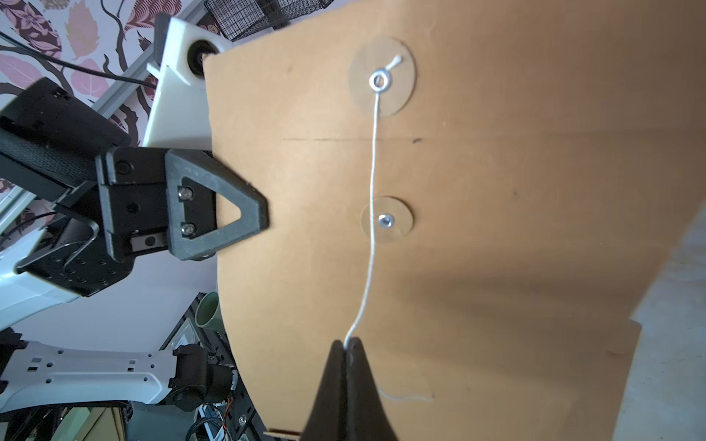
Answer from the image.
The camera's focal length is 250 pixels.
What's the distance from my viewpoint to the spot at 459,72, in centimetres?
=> 8.2 cm.
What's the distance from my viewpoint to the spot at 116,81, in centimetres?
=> 53.2 cm.
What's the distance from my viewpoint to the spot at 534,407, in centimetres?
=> 11.9 cm.
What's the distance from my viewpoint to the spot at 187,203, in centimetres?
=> 14.7 cm.
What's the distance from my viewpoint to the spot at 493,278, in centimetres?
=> 10.3 cm.
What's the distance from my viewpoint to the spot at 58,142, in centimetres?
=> 16.8 cm.
